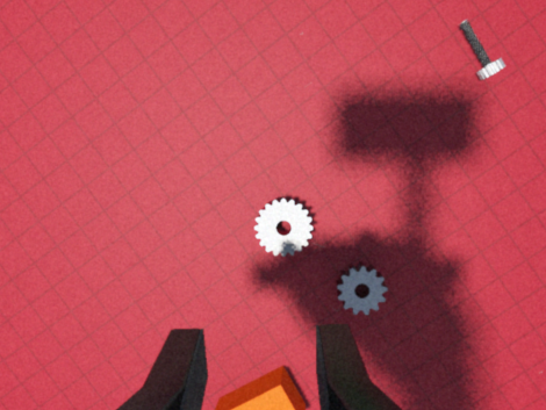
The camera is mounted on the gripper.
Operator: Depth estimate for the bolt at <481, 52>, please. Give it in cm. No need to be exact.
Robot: Approximately 26 cm
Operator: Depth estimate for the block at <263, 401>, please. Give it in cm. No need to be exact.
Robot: Approximately 28 cm
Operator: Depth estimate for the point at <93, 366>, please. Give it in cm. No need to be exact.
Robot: Approximately 31 cm
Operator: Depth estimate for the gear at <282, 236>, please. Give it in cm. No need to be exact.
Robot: Approximately 27 cm
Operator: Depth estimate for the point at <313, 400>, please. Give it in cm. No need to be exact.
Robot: Approximately 30 cm
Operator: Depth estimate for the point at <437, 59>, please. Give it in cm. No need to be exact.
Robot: Approximately 27 cm
